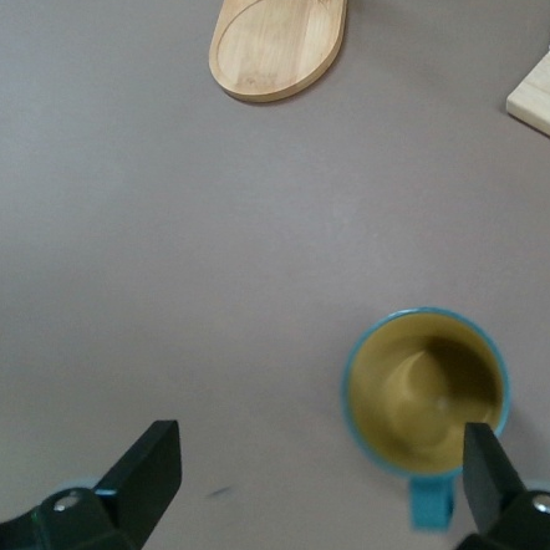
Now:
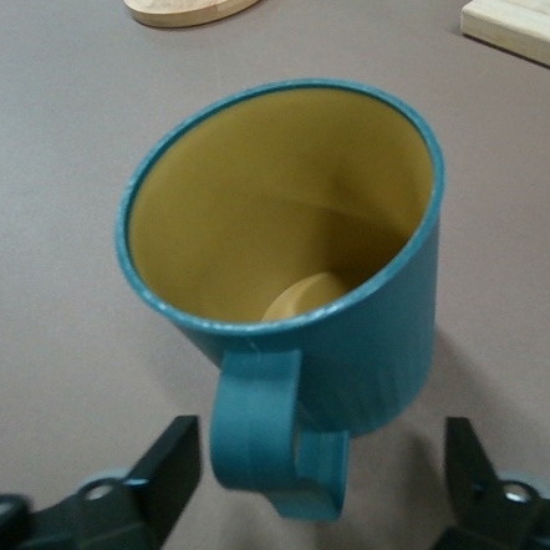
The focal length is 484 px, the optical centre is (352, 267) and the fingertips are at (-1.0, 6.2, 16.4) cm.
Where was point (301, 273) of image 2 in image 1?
[410, 353]
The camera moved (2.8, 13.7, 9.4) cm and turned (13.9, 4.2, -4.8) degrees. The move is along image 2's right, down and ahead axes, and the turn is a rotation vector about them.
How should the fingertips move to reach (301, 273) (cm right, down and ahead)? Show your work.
Match in image 1: (410, 353)
Lens distortion: small
Corrected for the turn = (410, 353) rotated by (-13.9, -4.2, 4.8) degrees = (364, 485)
Shift in y = 485 - 273 = 212 px
Pixels from centre = 485 - 267 = 218 px
Depth = (focal length · move down - pixels from centre · move ahead) / shift = (484 · 13.7 - 218 · 9.4) / 212 = (6630.8 - 2049.2) / 212 = 4581.6 / 212 = 21.6 cm
Right of the camera = (x - centre x) · depth / focal length = (301 - 352) · 21.6 / 484 = -2.3 cm
Down from the camera = (y - centre y) · depth / focal length = (273 - 267) · 21.6 / 484 = 0.3 cm
Offset = (right, down, depth) - fingertips = (-2.3, 0.3, 21.6) - (-1.0, 6.2, 16.4) = (-1.3, -5.9, 5.2) cm
Would the fingertips close on that exact spot? no
